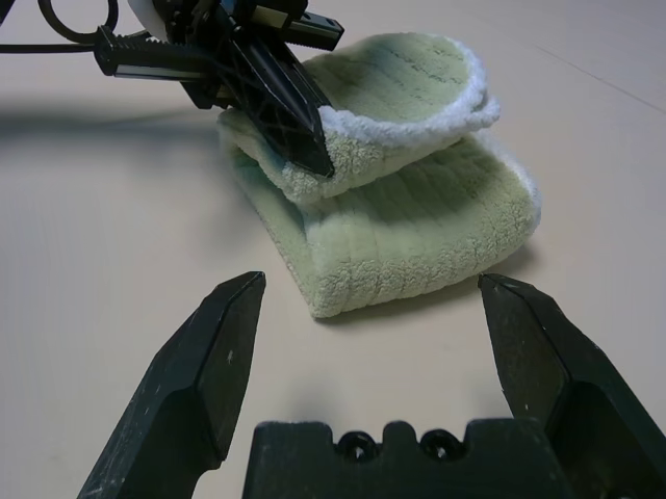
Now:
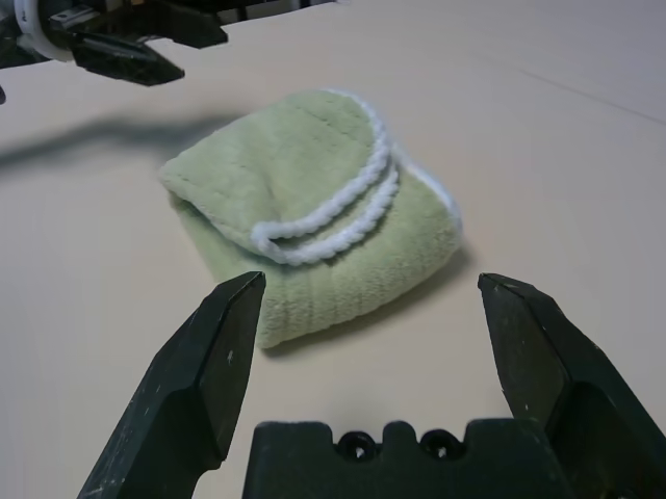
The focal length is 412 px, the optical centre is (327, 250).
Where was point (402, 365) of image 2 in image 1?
[463, 354]
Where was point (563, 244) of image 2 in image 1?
[633, 256]
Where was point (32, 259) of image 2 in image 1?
[80, 188]
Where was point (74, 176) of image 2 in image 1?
[124, 109]
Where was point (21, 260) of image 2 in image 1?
[68, 187]
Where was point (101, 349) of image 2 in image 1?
[150, 291]
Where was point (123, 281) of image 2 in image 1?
[174, 224]
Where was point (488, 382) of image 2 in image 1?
hidden
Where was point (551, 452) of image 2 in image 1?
on the gripper
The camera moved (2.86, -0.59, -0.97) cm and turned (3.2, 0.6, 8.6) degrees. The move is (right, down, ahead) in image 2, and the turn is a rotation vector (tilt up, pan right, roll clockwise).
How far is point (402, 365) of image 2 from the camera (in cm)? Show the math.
Match in image 1: (463, 354)
Lens distortion: small
Corrected for the turn = (463, 354) rotated by (-3.2, -0.6, -8.6) degrees = (476, 357)
Disparity in x = 476 - 402 = 74 px
Pixels from centre = 476 - 327 = 149 px
Depth = (focal length · move right - pixels from centre · move ahead) / disparity = (412 · 2.86 - 149 · (-0.97)) / 74 = (1178.32 - (-144.53)) / 74 = 1322.85 / 74 = 17.9 cm
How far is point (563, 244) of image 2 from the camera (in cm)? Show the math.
Match in image 1: (633, 256)
Lens distortion: small
Corrected for the turn = (633, 256) rotated by (-3.2, -0.6, -8.6) degrees = (625, 234)
Disparity in x = 625 - 563 = 62 px
Pixels from centre = 625 - 327 = 298 px
Depth = (focal length · move right - pixels from centre · move ahead) / disparity = (412 · 2.86 - 298 · (-0.97)) / 62 = (1178.32 - (-289.06)) / 62 = 1467.38 / 62 = 23.7 cm
